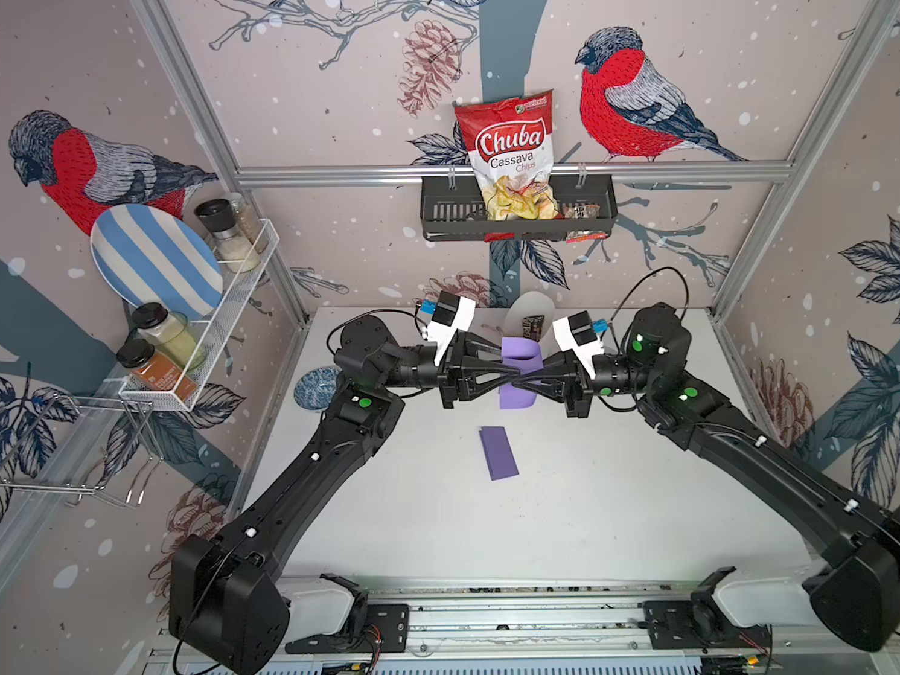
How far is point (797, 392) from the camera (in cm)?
97.4
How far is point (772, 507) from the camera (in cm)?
48.1
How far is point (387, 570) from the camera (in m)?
0.822
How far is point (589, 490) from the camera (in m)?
0.916
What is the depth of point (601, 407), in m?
0.664
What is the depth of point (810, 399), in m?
0.944
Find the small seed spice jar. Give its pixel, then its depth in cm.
(245, 222), 86.3 cm
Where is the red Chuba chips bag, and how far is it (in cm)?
(509, 140), 81.0 cm
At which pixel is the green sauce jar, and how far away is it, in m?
(188, 355), 0.674 m
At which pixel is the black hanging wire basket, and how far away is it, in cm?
(587, 208), 92.5 cm
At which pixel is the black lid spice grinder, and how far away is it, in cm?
(219, 215), 79.6 cm
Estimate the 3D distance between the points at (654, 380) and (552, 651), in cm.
51.1
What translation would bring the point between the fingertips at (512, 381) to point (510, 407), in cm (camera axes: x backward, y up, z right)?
-2.5, -3.9, 0.0
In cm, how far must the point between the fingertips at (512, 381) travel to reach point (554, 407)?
7.1
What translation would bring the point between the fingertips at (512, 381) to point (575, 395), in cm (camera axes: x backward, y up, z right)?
0.8, -1.9, 8.8
